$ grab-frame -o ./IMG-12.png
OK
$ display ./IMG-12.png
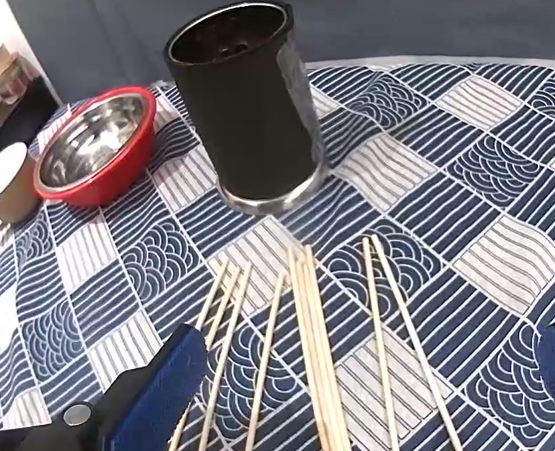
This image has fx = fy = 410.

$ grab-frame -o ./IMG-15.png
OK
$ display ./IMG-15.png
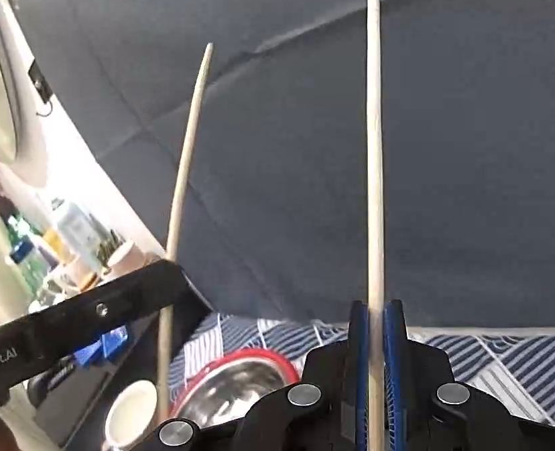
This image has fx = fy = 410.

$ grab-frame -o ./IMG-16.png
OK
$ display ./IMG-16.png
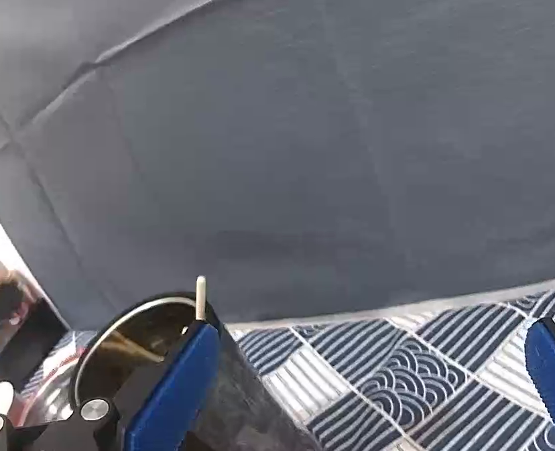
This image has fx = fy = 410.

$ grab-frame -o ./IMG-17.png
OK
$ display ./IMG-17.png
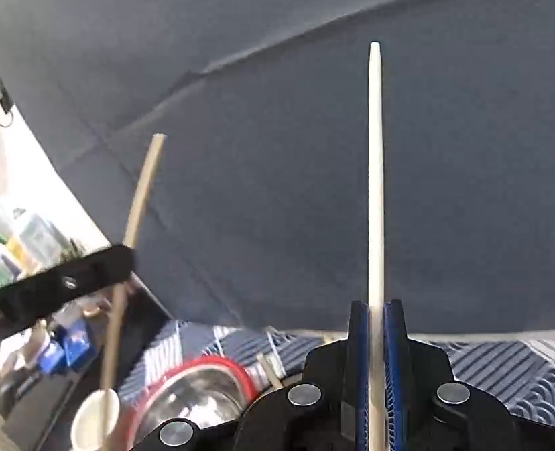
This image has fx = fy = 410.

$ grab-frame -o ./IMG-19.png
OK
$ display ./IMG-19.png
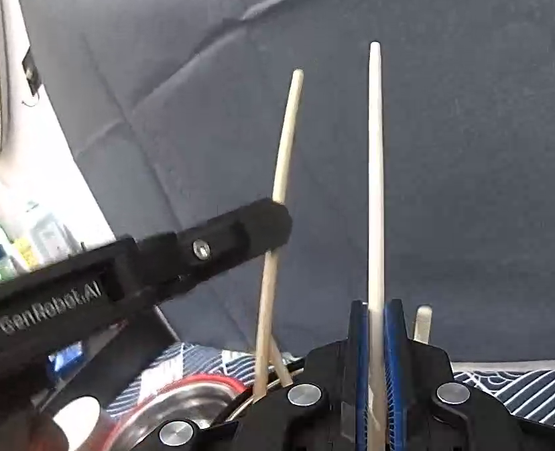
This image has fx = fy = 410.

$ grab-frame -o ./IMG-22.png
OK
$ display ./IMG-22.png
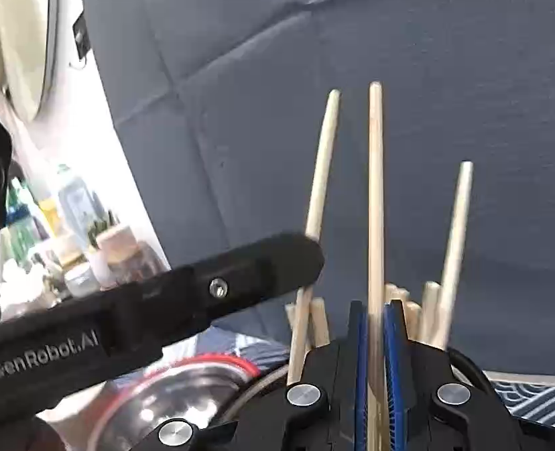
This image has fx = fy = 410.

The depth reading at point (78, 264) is 0.696 metres.
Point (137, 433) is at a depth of 0.348 metres.
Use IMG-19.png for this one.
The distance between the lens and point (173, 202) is 0.418 metres.
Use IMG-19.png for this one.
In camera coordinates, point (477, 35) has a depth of 0.180 metres.
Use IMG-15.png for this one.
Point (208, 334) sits 0.636 metres from the camera.
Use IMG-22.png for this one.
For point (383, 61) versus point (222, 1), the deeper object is point (222, 1).
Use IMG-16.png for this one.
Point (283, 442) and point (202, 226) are 0.223 metres apart.
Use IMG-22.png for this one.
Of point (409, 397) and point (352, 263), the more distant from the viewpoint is point (352, 263).
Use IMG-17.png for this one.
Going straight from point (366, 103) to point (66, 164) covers 0.440 metres.
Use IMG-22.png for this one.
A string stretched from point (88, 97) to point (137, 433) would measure 0.470 metres.
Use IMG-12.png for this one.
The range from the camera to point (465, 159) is 0.368 metres.
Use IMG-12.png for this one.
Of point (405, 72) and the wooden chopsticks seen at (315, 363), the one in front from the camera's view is the wooden chopsticks seen at (315, 363).
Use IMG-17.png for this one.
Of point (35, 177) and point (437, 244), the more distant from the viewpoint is point (35, 177).
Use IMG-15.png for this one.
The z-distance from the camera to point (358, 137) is 0.283 metres.
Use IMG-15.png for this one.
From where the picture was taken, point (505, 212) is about 0.256 metres away.
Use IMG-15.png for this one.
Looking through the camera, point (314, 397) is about 0.080 metres away.
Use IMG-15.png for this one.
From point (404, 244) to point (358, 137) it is 0.106 metres.
